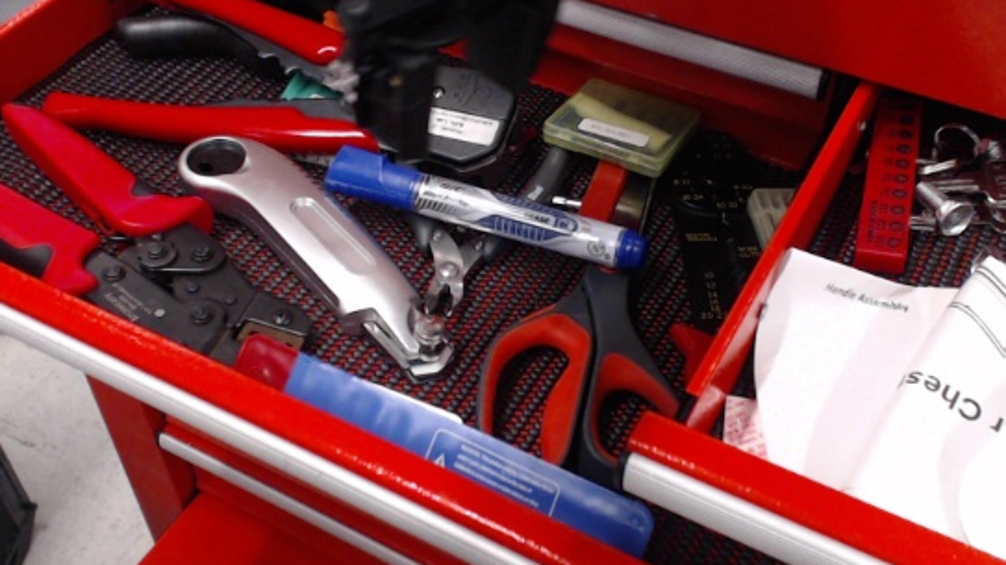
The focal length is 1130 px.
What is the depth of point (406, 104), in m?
0.33
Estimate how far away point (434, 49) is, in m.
0.34
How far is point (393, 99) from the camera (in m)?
0.33
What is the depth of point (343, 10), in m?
0.31
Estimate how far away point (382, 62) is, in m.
0.32
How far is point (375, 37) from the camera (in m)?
0.32
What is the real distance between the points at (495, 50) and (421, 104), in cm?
6.7
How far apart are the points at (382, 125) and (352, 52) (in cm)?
4.5
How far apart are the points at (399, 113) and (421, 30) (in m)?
0.03
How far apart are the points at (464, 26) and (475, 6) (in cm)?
0.7
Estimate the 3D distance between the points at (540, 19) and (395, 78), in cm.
6.8
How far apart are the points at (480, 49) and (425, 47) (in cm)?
7.1
